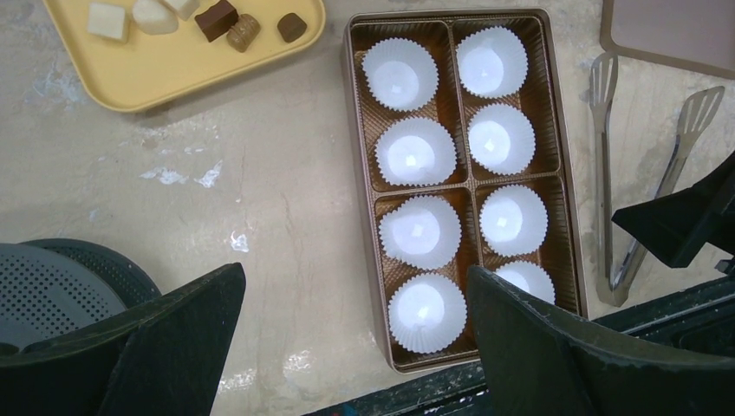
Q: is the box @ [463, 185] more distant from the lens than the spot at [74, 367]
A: Yep.
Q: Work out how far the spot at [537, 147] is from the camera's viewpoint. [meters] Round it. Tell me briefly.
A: Looks like 0.38 m.
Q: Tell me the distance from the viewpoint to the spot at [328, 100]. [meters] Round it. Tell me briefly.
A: Close to 0.38 m.
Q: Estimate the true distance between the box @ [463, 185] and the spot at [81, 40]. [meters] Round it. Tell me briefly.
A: roughly 0.36 m
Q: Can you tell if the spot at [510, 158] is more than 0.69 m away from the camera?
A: Nope.
